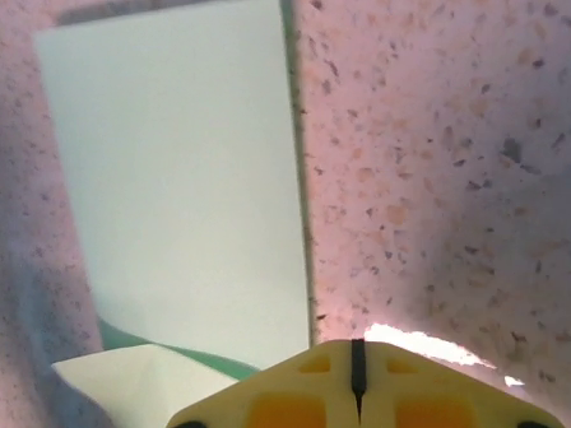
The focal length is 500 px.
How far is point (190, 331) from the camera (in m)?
0.148
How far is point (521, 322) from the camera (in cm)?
9.0
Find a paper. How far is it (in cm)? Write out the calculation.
Location: (168, 101)
Endpoints: (155, 11), (212, 353)
Size in pixels = √((212 − 155)² + (353 − 11)²) = 347 px
Real size ≈ 9.6 cm
Distance = focal length × real size ÷ size in pixels = 500 × 9.6 ÷ 347 = 13.8 cm
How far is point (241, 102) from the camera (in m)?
0.118
